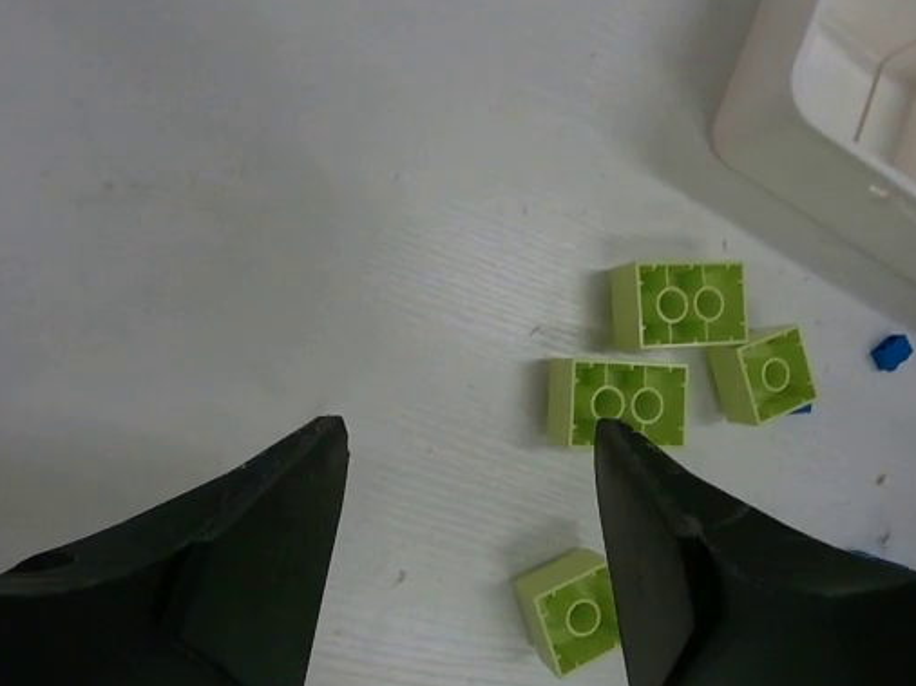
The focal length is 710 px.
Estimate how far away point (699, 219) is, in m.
0.29
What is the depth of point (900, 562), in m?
0.32
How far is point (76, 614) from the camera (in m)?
0.06
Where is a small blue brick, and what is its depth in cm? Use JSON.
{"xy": [895, 348], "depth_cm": 31.3}
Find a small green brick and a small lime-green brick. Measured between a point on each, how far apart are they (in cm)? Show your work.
Small green brick: pixel (645, 397), depth: about 25.9 cm
Small lime-green brick: pixel (565, 596), depth: about 24.7 cm
Difference in the image plane: about 7.5 cm
Depth difference = 25.9 - 24.7 = 1.2 cm
Distance = sqrt(difference in the image plane^2 + depth difference^2) = sqrt(7.5^2 + 1.2^2) = 7.6 cm
